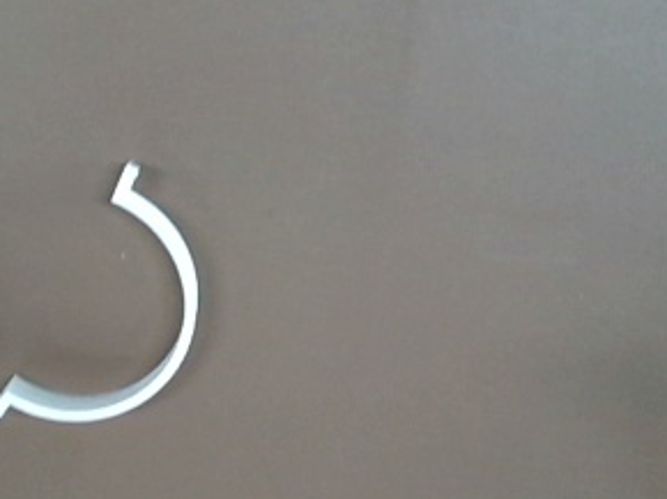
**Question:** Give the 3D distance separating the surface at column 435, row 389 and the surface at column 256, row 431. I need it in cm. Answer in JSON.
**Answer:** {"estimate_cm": 12.5}

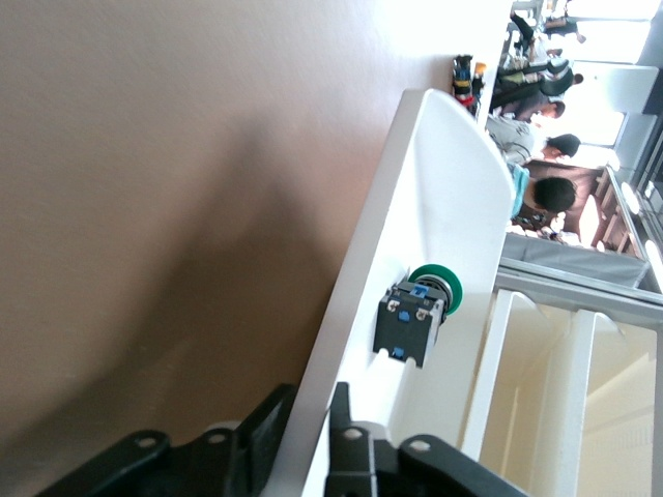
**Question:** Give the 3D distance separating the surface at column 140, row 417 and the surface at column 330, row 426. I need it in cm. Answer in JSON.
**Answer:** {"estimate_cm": 10.9}

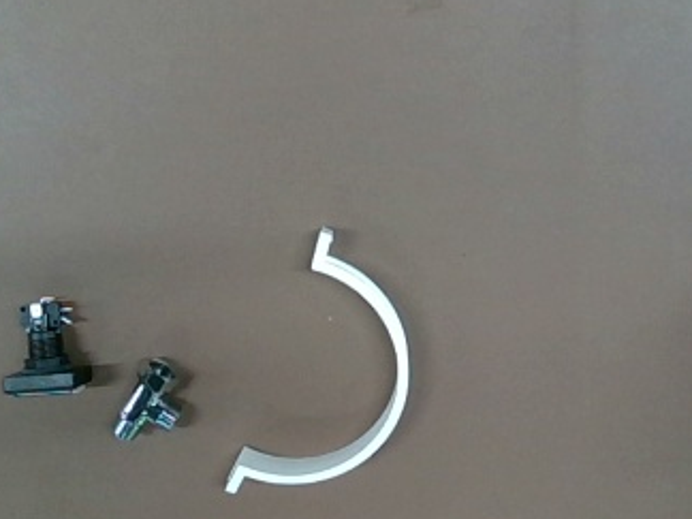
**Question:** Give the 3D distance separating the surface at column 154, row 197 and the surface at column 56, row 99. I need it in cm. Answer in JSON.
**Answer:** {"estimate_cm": 8.9}

